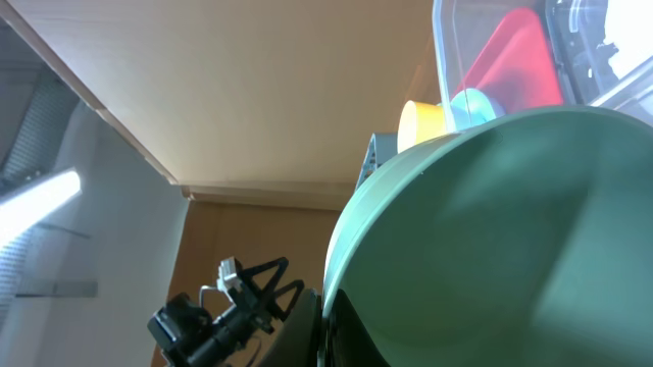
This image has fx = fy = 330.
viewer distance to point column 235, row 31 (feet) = 2.0
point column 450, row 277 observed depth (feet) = 0.5
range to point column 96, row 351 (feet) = 6.7
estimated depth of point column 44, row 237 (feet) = 7.5
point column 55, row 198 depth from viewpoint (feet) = 7.4
